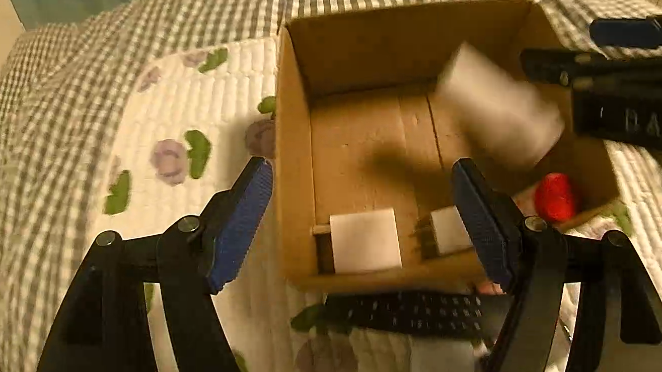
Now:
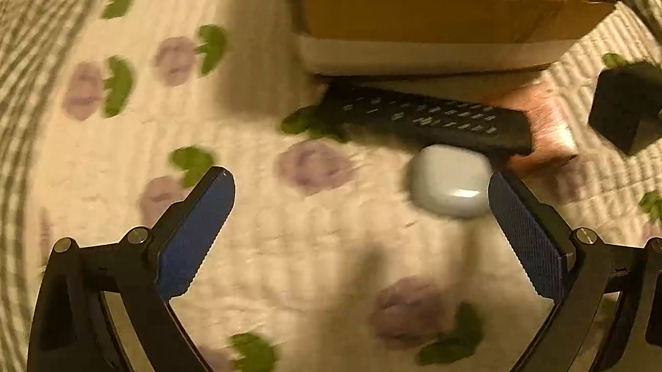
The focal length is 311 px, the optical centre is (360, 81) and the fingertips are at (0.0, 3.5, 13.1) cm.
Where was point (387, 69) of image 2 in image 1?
[380, 280]
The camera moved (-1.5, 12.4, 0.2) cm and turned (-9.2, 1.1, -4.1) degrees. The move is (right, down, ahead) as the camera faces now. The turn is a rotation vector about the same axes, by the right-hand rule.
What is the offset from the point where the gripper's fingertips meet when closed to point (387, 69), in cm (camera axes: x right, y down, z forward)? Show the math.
Match in image 1: (380, 280)
Lens distortion: too large to triangulate
Depth ≈ 21.2 cm
Right of the camera = (x - centre x) × depth / focal length = (387 - 360) × 21.2 / 311 = 1.8 cm
Down from the camera = (y - centre y) × depth / focal length = (69 - 81) × 21.2 / 311 = -0.8 cm
Offset = (right, down, depth) - fingertips = (1.8, -0.8, 21.2) - (0.0, 3.5, 13.1) = (1.8, -4.3, 8.1) cm
Between the fingers? no
